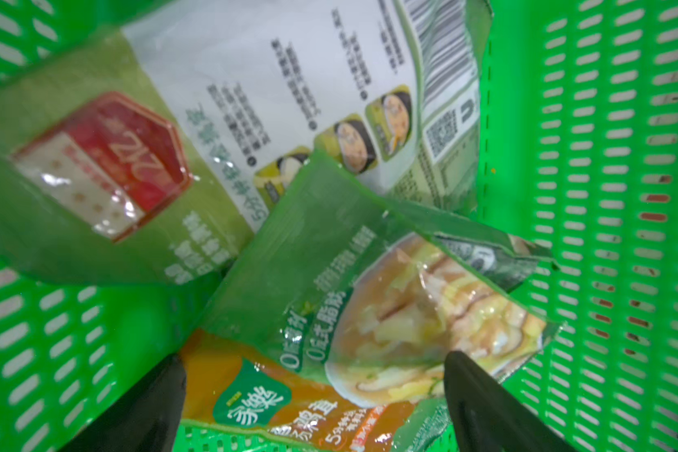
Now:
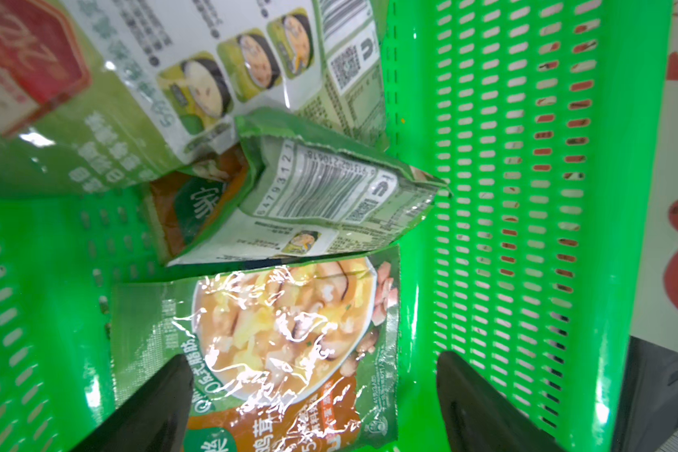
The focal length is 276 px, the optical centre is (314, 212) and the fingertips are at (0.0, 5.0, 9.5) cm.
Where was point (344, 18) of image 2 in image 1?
[445, 82]
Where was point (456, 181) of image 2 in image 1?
[561, 247]
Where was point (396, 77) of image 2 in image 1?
[488, 123]
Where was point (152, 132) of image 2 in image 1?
[242, 226]
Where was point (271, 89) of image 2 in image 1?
[364, 173]
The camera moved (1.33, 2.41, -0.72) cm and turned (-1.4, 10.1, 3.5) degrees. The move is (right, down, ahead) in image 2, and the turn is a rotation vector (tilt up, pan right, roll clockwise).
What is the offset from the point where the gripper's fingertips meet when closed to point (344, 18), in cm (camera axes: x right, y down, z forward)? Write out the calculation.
Same point in image 1: (445, 82)
Lens distortion: small
With the camera's turn undone = (445, 82) rotated by (1.4, -10.1, -3.5) degrees = (383, 76)
Parallax in y = 76 - 18 = 58 px
Pixels from centre = 76 - 212 = -136 px
Depth = (focal length · move down - pixels from centre · move ahead) / parallax = (276 · 2.41 - (-136) · (-0.72)) / 58 = (665.16 - 97.92) / 58 = 567.24 / 58 = 9.8 cm
Right of the camera ≈ 1.1 cm
Down from the camera ≈ -6.5 cm
Offset = (right, down, depth) - fingertips = (1.1, -6.5, 9.8) - (0.0, 5.0, 9.5) = (1.1, -11.5, 0.3) cm
Between the fingers? no
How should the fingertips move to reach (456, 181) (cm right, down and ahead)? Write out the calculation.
Same point in image 1: (561, 247)
Lens distortion: small, but non-square pixels can throw off triangulation
Depth ≈ 16.7 cm
Right of the camera ≈ 8.6 cm
Down from the camera ≈ -1.7 cm
Offset = (right, down, depth) - fingertips = (8.6, -1.7, 16.7) - (0.0, 5.0, 9.5) = (8.6, -6.7, 7.2) cm
Between the fingers? no
